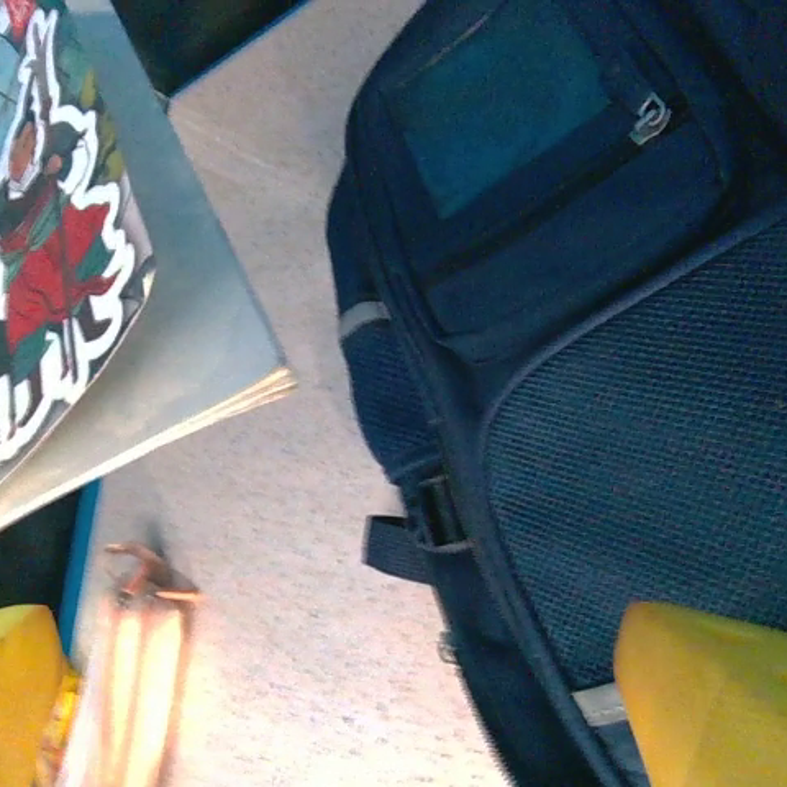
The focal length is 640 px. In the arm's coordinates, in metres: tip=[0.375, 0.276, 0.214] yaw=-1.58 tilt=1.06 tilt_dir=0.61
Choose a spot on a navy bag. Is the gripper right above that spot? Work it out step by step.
Navy bag: pixel (589, 230)
Going straight down, the gripper lands at: (753, 622)
Gap right in the image ~ -0.003 m
Gap up in the image ~ 0.126 m
Image right, in the arm's axes = (cos(yaw), sin(yaw)) = (cos(-1.58), sin(-1.58)) = (-0.009, -1.000)
Image up, in the arm's axes = (-sin(yaw), cos(yaw)) = (1.000, -0.009)
Move = gap right * image right + gap up * image up = -0.003 * (-0.009, -1.000) + 0.126 * (1.000, -0.009) = (0.126, 0.002) m
Target = tip + move = (0.375, 0.276) + (0.126, 0.002) = (0.501, 0.278) m
Length of the move = sqrt(0.126**2 + 0.002**2) = 0.126 m
Lined up (within 0.02 m)? 0.126 >= 0.02, so no
